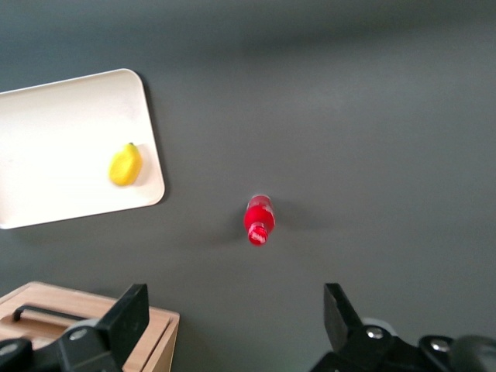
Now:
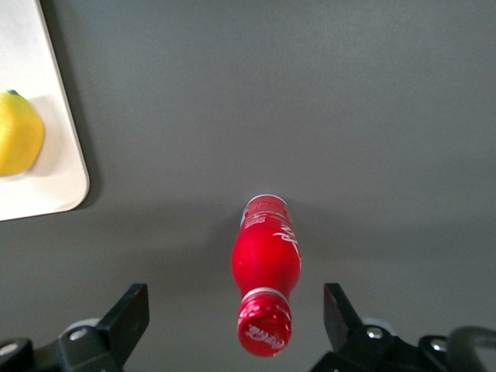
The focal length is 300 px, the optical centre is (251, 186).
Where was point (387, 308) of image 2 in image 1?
[330, 258]
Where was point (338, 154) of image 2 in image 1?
[298, 172]
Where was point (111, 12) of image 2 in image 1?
[180, 102]
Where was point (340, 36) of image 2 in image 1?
[297, 113]
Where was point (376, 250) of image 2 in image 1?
[321, 225]
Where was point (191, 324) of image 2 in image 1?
[219, 270]
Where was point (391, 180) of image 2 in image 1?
[327, 186]
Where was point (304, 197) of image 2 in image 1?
[280, 195]
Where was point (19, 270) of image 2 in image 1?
[122, 239]
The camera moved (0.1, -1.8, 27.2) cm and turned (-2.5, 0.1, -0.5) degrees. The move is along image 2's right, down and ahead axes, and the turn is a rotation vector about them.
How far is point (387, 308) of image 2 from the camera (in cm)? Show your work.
Match in image 1: (330, 258)
Lens distortion: small
Corrected for the turn = (330, 258) rotated by (2.5, -0.1, 0.5) degrees = (328, 245)
Parallax in y = 245 − 308 = -63 px
Pixels from centre = 245 − 186 = 59 px
Depth = (focal length × move down − pixels from centre × move ahead) ÷ parallax = (300 × (-1.8) − 59 × 27.2) ÷ (-63) = (-540 − 1604.8) ÷ (-63) = -2144.8 ÷ (-63) = 34.0 cm
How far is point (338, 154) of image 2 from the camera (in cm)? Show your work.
Match in image 1: (298, 172)
Lens distortion: small
Corrected for the turn = (298, 172) rotated by (2.5, -0.1, 0.5) degrees = (298, 159)
Parallax in x = 298 − 338 = -40 px
Pixels from centre = 298 − 251 = 47 px
Depth = (focal length × move right − pixels from centre × move ahead) ÷ parallax = (300 × 0.1 − 47 × 27.2) ÷ (-40) = (30 − 1278.4) ÷ (-40) = -1248.4 ÷ (-40) = 31.2 cm
